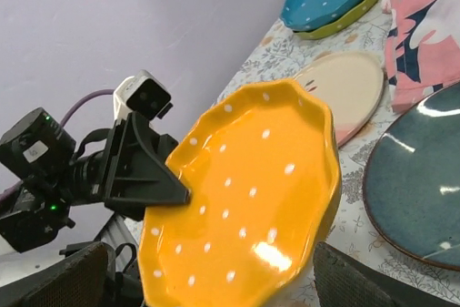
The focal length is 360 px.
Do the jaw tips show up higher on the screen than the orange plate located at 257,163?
No.

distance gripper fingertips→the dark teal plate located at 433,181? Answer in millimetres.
297 mm.

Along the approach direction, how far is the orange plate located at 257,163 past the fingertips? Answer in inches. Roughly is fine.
4 in.

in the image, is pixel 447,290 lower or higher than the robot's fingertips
Lower.

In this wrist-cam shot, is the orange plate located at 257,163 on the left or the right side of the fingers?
Right.

